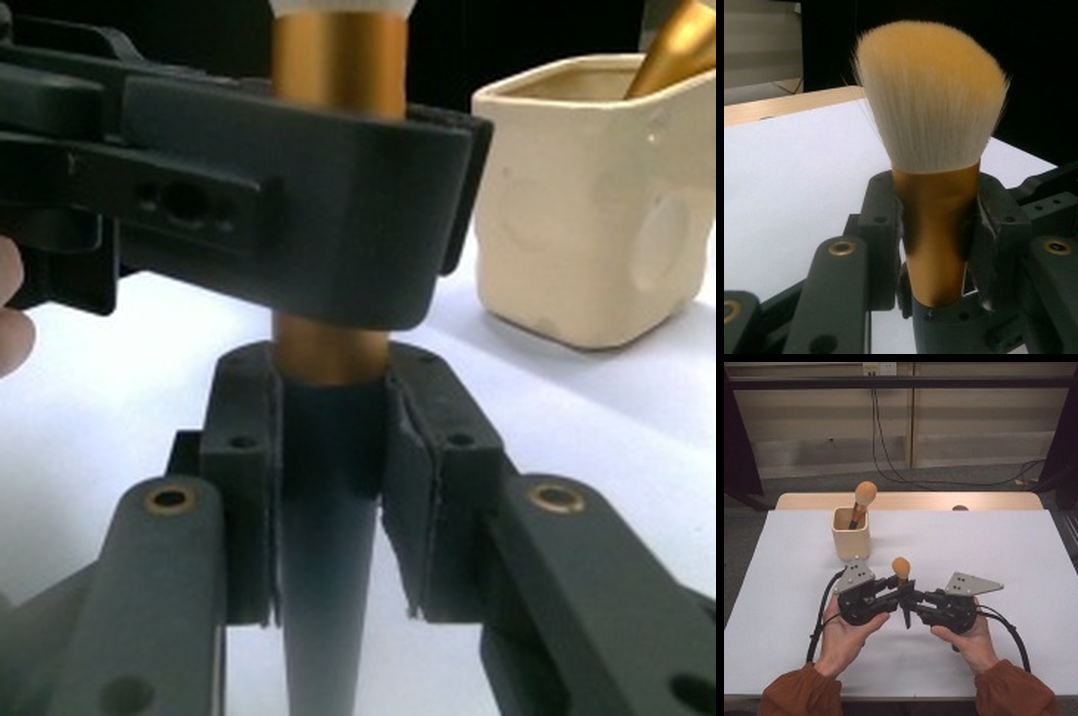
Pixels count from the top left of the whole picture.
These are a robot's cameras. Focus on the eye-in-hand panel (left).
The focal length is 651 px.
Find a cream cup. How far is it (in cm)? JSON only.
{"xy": [601, 192], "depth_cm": 24.2}
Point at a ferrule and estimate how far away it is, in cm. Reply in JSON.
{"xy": [335, 58], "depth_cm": 6.7}
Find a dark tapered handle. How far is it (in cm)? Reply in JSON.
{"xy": [326, 538], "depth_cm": 8.4}
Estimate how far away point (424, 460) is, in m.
0.069
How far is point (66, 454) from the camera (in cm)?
29.5
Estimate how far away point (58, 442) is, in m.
0.304
